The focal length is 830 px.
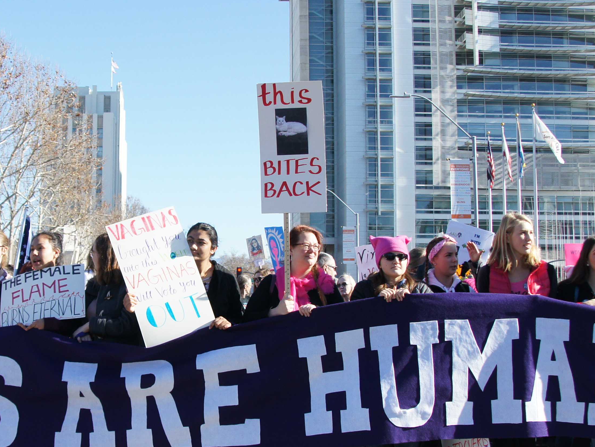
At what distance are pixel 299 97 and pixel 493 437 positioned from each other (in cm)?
306

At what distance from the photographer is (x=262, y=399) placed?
19.6 feet

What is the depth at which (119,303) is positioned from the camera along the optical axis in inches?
240

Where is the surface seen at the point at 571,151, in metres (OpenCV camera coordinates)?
(25.76, -6.83, 84.54)

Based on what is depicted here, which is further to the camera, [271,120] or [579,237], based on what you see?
[579,237]

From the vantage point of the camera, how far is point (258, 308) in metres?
6.35

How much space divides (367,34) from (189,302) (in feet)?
258

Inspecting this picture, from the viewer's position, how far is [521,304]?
243 inches

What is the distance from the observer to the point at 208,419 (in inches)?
234

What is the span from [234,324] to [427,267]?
102 inches

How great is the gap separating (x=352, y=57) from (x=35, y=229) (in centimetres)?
5184

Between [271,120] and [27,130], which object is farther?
[27,130]

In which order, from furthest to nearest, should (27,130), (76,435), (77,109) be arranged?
(77,109) → (27,130) → (76,435)

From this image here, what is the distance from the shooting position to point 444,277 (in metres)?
6.53

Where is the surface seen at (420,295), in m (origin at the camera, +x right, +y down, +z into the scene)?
(0.84, 0.51, 6.02)

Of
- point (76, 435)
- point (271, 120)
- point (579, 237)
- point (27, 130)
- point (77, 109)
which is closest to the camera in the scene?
point (76, 435)

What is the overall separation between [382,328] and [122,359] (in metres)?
1.89

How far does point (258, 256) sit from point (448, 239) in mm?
16557

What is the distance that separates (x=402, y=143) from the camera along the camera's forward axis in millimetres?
80348

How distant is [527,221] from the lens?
6.36 metres

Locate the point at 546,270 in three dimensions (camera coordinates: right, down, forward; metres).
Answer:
(1.85, 0.36, 6.61)

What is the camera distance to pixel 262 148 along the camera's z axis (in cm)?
702

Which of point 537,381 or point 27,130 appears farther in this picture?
point 27,130
